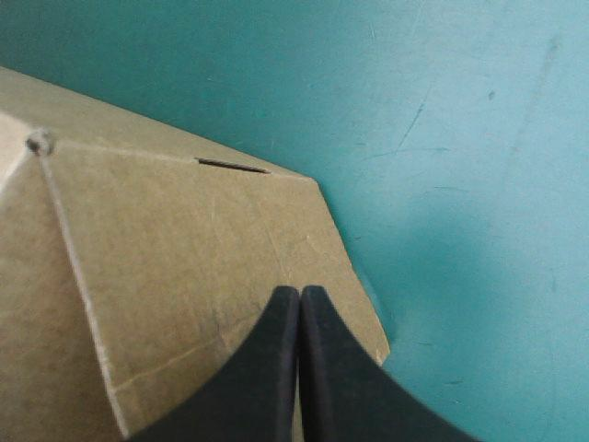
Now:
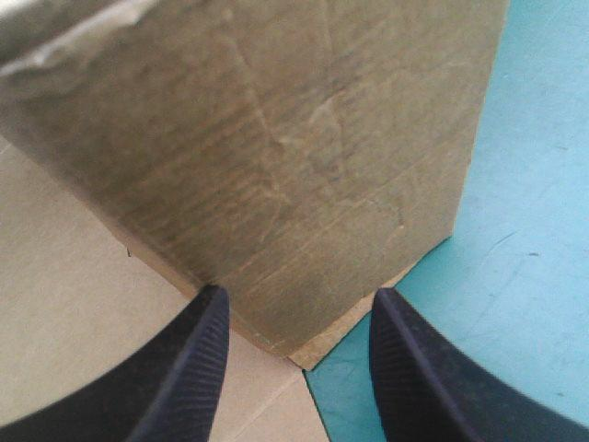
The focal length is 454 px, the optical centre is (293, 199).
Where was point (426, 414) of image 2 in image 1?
on the gripper
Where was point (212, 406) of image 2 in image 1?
on the gripper
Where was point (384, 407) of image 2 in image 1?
on the gripper
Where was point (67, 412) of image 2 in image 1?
on the gripper
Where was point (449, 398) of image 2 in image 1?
on the gripper
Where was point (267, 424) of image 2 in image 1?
hidden
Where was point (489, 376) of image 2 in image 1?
on the gripper
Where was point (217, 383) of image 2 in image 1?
on the gripper
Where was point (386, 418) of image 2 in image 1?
on the gripper
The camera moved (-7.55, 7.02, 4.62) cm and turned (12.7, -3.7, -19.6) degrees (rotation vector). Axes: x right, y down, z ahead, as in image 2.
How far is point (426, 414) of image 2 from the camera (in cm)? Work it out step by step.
Same point in image 1: it moves with the camera, so can't triangulate
Estimated depth ≈ 7.6 cm
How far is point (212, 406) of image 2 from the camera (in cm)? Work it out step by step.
Same point in image 1: it moves with the camera, so can't triangulate
Estimated depth ≈ 10.6 cm
